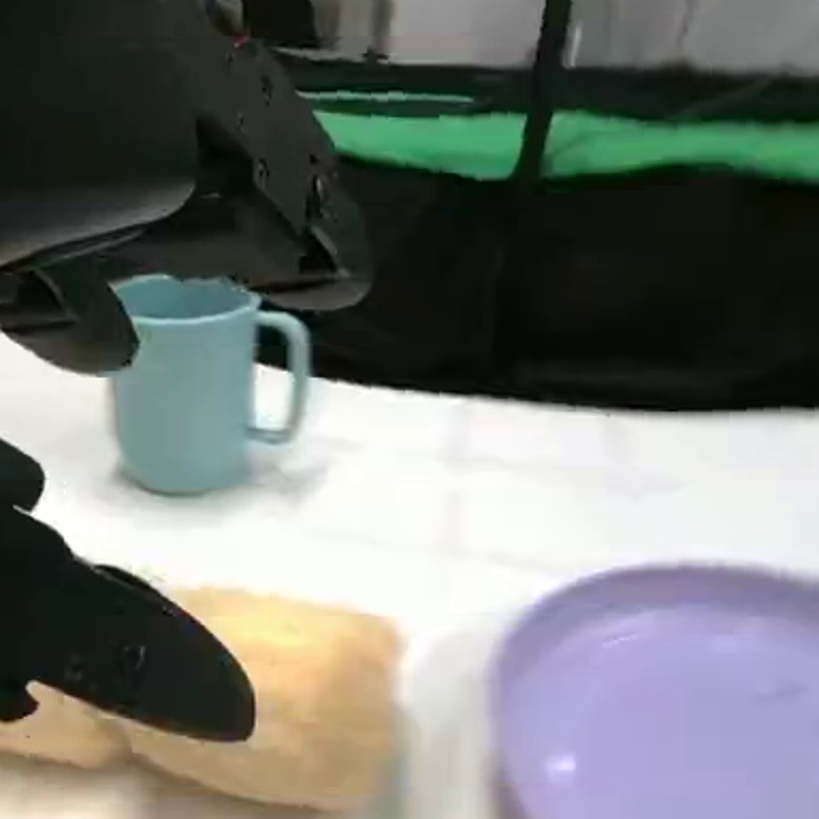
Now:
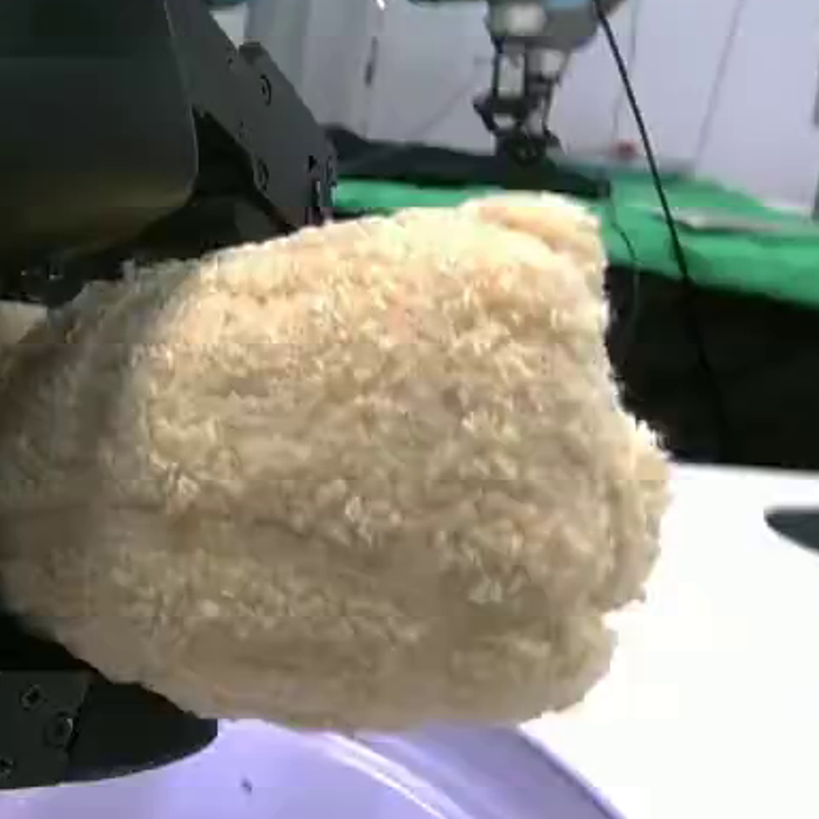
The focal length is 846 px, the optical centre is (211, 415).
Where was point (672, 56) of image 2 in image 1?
out of view
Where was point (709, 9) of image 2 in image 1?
out of view
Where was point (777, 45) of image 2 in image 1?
out of view
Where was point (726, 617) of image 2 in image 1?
out of view
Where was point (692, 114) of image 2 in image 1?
out of view
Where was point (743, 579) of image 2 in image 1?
out of view
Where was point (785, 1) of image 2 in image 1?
out of view
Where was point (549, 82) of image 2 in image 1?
out of view
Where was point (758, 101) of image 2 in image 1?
out of view
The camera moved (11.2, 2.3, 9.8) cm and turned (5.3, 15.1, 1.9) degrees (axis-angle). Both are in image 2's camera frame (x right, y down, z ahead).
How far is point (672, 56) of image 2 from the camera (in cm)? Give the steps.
In image 1: out of view, so can't triangulate
Estimated depth ≈ 156.0 cm
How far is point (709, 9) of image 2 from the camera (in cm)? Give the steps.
In image 1: out of view, so can't triangulate
Estimated depth ≈ 152.5 cm
